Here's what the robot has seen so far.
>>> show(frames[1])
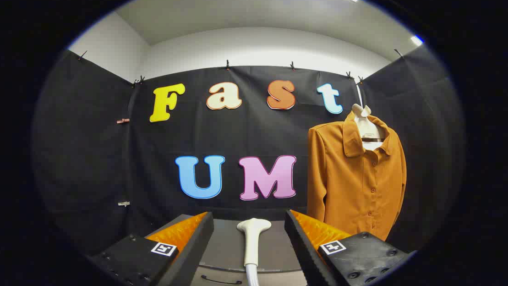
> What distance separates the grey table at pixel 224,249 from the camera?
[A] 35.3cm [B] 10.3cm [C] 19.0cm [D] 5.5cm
[A] 35.3cm
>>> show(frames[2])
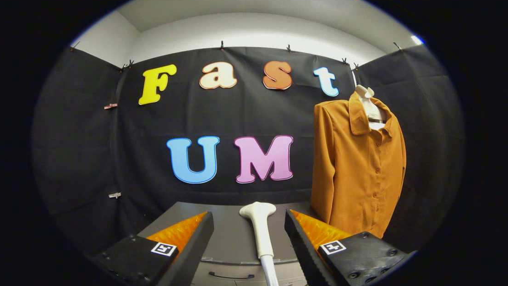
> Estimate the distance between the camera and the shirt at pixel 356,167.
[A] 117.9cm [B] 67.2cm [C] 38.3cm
[C] 38.3cm
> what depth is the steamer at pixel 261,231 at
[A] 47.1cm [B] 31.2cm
[B] 31.2cm
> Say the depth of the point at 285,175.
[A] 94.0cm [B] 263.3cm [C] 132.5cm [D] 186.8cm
[A] 94.0cm
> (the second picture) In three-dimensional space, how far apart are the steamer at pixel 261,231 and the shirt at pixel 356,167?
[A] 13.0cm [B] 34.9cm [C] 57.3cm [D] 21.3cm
[B] 34.9cm
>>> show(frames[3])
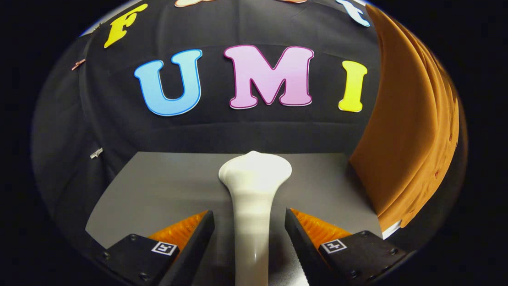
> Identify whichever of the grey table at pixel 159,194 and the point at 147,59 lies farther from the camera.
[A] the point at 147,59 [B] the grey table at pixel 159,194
[A] the point at 147,59
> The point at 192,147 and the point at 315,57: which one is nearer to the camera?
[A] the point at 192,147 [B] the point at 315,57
[B] the point at 315,57
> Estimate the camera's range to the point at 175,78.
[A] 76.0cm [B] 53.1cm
[B] 53.1cm
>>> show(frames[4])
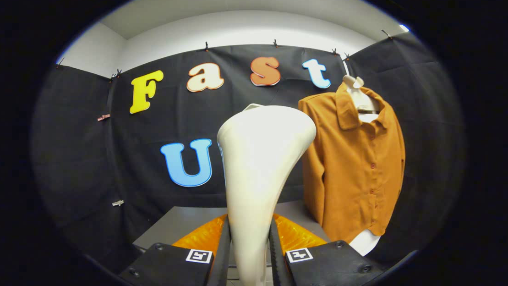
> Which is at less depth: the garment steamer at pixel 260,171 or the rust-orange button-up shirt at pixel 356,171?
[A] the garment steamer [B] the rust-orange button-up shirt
[A] the garment steamer
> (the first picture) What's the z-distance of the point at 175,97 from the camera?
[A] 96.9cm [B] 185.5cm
[A] 96.9cm
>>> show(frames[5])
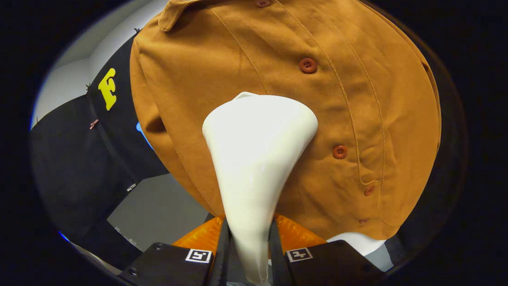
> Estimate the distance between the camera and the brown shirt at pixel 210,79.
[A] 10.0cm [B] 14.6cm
[B] 14.6cm
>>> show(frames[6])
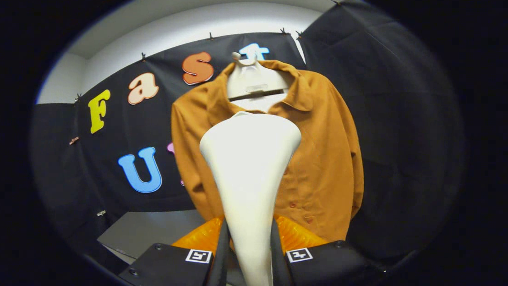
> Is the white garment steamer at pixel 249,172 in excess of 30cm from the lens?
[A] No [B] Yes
[A] No
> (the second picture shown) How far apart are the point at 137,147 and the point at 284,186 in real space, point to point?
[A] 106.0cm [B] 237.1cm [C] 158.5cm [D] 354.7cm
[A] 106.0cm
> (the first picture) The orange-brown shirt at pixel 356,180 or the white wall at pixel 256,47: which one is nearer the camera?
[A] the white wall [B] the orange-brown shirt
[B] the orange-brown shirt
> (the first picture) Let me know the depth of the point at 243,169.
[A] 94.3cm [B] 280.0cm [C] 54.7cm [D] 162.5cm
[A] 94.3cm
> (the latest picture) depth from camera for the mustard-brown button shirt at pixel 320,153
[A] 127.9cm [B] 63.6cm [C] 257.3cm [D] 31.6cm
[D] 31.6cm
